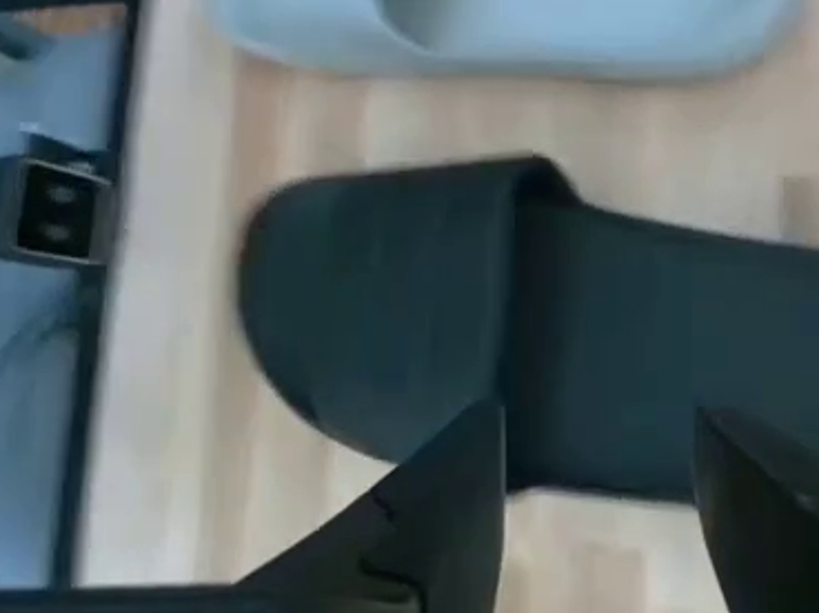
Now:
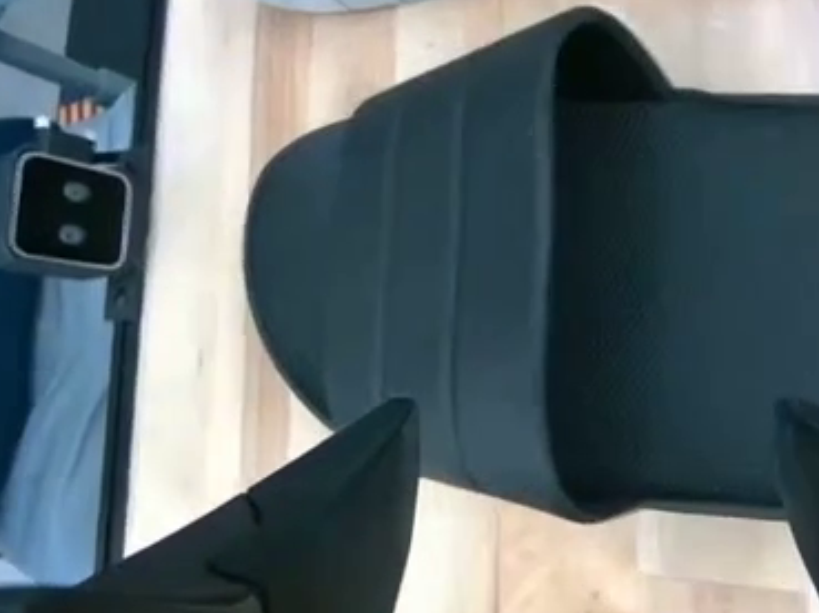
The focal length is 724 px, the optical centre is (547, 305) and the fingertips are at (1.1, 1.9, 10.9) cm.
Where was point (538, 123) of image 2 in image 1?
[501, 224]
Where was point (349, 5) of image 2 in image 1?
[332, 71]
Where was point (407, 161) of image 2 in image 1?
[396, 233]
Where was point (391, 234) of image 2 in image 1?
[380, 288]
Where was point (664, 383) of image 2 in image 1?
[562, 403]
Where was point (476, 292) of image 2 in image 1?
[446, 336]
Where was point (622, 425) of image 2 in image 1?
[531, 429]
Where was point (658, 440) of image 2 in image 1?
[553, 440]
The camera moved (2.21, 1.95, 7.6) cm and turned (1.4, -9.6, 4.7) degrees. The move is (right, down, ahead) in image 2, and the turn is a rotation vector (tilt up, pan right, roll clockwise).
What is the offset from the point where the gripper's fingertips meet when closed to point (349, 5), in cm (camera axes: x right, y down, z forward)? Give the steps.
Same point in image 1: (332, 71)
Lens distortion: small
Corrected for the turn = (332, 71) rotated by (-1.4, 9.6, -4.7) degrees = (443, 111)
Shift in y = 111 - 5 = 106 px
Pixels from centre = 111 - 305 = -194 px
Depth = (focal length · move down - pixels from centre · move ahead) / shift = (724 · 1.95 - (-194) · 7.6) / 106 = (1411.8 - (-1474.4)) / 106 = 2886.2 / 106 = 27.2 cm
Right of the camera = (x - centre x) · depth / focal length = (349 - 547) · 27.2 / 724 = -7.4 cm
Down from the camera = (y - centre y) · depth / focal length = (5 - 305) · 27.2 / 724 = -11.3 cm
From the fingertips = (right, down, depth) - fingertips = (-7.4, -11.3, 27.2) - (1.1, 1.9, 10.9) = (-8.5, -13.2, 16.3) cm
If I closed now, would that point be between the fingertips? no
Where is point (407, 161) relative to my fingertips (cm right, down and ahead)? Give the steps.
Same point in image 1: (396, 233)
Lens distortion: small
Corrected for the turn = (396, 233) rotated by (-1.4, 9.6, -4.7) degrees = (515, 260)
Shift in x = 515 - 407 = 108 px
Pixels from centre = 515 - 547 = -32 px
Depth = (focal length · move right - pixels from centre · move ahead) / shift = (724 · 2.21 - (-32) · 7.6) / 108 = (1600.04 - (-243.2)) / 108 = 1843.24 / 108 = 17.1 cm
Right of the camera = (x - centre x) · depth / focal length = (407 - 547) · 17.1 / 724 = -3.3 cm
Down from the camera = (y - centre y) · depth / focal length = (161 - 305) · 17.1 / 724 = -3.4 cm
From the fingertips = (right, down, depth) - fingertips = (-3.3, -3.4, 17.1) - (1.1, 1.9, 10.9) = (-4.4, -5.3, 6.2) cm
If I closed now, would that point be between the fingertips? no
